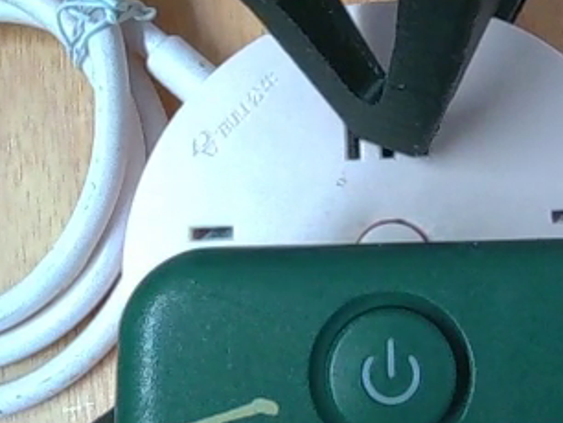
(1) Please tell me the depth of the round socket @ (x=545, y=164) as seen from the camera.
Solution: 12.7 centimetres.
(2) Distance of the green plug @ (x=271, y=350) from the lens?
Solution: 7.2 centimetres.
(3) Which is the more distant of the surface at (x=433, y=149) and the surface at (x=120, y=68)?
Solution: The surface at (x=120, y=68).
